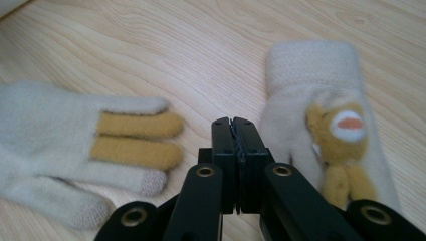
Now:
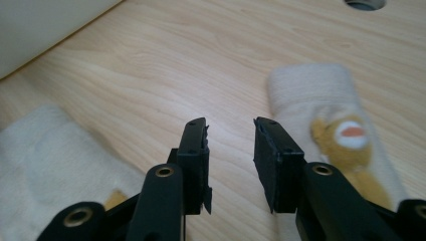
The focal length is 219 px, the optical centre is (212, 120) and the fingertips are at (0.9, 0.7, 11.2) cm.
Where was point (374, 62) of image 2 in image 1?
[387, 43]
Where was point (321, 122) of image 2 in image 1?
[318, 108]
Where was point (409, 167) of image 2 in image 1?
[403, 162]
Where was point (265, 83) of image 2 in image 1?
[264, 59]
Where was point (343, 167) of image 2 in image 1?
[334, 159]
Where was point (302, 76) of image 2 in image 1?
[305, 55]
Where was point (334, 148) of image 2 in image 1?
[327, 138]
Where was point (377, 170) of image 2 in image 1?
[369, 164]
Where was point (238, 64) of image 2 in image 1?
[237, 35]
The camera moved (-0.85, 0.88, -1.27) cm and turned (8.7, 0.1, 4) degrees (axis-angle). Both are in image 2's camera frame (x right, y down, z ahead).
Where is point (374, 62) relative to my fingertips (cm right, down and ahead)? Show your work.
Match in image 1: (387, 43)
Lens distortion: small
Corrected for the turn = (387, 43) rotated by (-8.7, -0.1, -4) degrees = (374, 68)
Parallax in y = 68 - 62 = 6 px, too small to triangulate
Estimated depth: about 22.4 cm
Right of the camera = (x - centre x) * depth / focal length = (374 - 212) * 22.4 / 219 = 16.6 cm
Down from the camera = (y - centre y) * depth / focal length = (62 - 120) * 22.4 / 219 = -5.9 cm
From the fingertips = (right, down, depth) - fingertips = (16.6, -5.9, 22.4) - (0.9, 0.7, 11.2) = (15.7, -6.6, 11.2) cm
Would closing now pinch that exact spot? no
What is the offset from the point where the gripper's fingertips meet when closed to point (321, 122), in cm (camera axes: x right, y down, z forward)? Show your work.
Match in image 1: (318, 108)
Lens distortion: small
Corrected for the turn = (318, 108) rotated by (-8.7, -0.1, -4) degrees = (318, 134)
Parallax in y = 134 - 122 = 12 px
Pixels from centre = 134 - 120 = 14 px
Depth = (focal length * move down - pixels from centre * move ahead) / parallax = (219 * 0.88 - 14 * (-1.27)) / 12 = (192.72 - (-17.78)) / 12 = 210.5 / 12 = 17.5 cm
Right of the camera = (x - centre x) * depth / focal length = (321 - 212) * 17.5 / 219 = 8.7 cm
Down from the camera = (y - centre y) * depth / focal length = (122 - 120) * 17.5 / 219 = 0.2 cm
From the fingertips = (right, down, depth) - fingertips = (8.7, 0.2, 17.5) - (0.9, 0.7, 11.2) = (7.8, -0.5, 6.3) cm
Would closing now pinch that exact spot? no
